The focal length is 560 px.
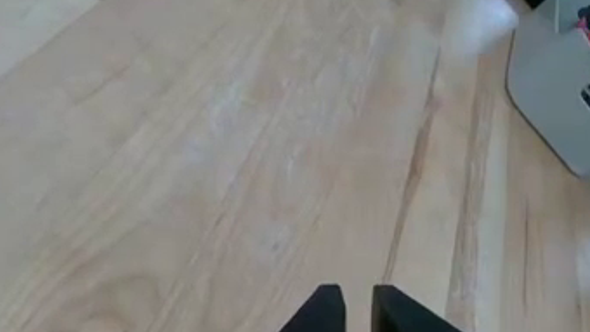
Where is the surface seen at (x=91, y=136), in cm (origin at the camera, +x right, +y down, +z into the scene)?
(-7.9, -1.1, 21.9)

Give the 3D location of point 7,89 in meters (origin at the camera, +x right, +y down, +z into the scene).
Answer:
(-0.105, -0.027, 0.207)

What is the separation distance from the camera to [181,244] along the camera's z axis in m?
0.221

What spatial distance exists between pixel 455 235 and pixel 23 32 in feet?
0.862

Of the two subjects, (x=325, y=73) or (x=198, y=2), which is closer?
(x=198, y=2)

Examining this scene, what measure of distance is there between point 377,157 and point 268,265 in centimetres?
12.3

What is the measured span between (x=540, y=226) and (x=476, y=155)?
0.269 ft

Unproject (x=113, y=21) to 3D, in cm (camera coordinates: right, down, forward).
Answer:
(-8.1, -6.4, 25.6)

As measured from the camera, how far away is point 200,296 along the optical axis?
215 mm

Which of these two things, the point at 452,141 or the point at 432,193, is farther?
the point at 452,141

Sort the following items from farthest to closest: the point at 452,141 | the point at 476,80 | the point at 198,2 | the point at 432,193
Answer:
the point at 476,80
the point at 452,141
the point at 432,193
the point at 198,2

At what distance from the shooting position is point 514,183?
0.445m

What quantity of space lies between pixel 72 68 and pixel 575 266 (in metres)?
0.401

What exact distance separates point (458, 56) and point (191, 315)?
14.62 inches

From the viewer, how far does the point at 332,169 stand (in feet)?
1.002

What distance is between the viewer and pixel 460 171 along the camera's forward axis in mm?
398

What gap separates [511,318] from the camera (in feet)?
1.139

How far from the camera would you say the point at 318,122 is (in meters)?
0.317

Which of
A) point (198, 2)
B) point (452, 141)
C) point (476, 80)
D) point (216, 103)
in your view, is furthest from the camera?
point (476, 80)

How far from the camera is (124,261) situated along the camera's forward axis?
0.664 feet

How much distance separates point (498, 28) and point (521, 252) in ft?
0.965

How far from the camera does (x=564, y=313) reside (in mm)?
397

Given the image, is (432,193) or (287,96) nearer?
(287,96)
